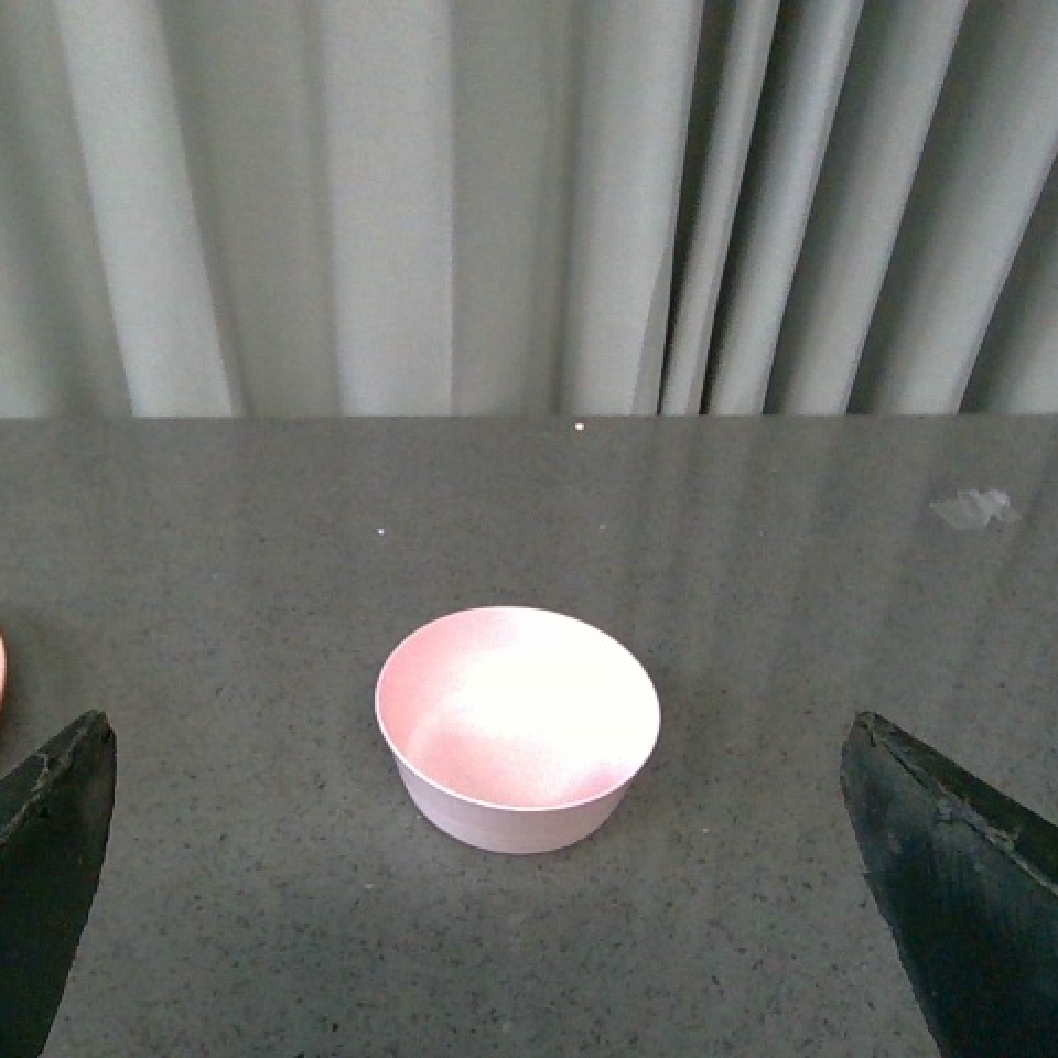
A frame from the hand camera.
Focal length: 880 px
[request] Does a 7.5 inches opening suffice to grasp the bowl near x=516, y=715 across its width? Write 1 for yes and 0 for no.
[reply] 1
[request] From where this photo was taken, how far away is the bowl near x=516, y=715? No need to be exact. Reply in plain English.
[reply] Approximately 17 inches.
